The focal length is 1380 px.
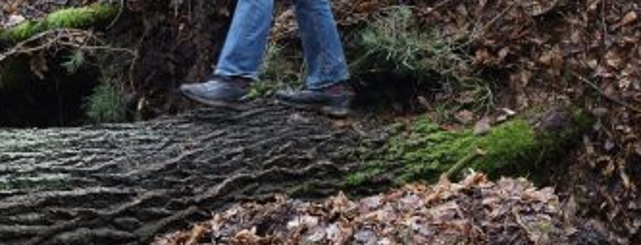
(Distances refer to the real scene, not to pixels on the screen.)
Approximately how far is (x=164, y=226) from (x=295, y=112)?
1055 millimetres

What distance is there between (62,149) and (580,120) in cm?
250

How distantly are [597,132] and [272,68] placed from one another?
5.14 ft

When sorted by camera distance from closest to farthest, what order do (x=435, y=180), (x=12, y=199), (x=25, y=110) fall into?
(x=12, y=199), (x=435, y=180), (x=25, y=110)

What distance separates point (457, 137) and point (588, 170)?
65cm

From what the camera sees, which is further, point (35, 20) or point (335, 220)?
point (35, 20)

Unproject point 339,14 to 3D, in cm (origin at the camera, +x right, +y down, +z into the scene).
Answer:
(10, -55, 707)

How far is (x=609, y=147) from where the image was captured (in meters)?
6.52

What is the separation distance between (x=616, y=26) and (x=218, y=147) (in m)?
2.10

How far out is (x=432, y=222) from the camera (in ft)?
16.2

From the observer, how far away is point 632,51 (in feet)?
21.8

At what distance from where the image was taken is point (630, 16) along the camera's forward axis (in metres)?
6.71

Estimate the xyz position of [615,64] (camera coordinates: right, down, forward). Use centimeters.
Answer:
(139, -27, 664)

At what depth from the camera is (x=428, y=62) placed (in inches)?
264

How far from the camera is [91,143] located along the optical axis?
568cm

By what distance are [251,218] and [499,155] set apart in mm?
1460

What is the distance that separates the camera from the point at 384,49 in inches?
262

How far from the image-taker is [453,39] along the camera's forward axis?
688cm

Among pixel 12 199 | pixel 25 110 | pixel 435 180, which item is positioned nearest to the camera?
pixel 12 199

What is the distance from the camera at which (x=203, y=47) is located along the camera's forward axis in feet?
22.9

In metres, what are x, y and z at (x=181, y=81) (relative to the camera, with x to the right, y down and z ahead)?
(-0.71, -0.21, 7.10)

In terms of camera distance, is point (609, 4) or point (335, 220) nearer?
point (335, 220)

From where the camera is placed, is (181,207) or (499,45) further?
(499,45)
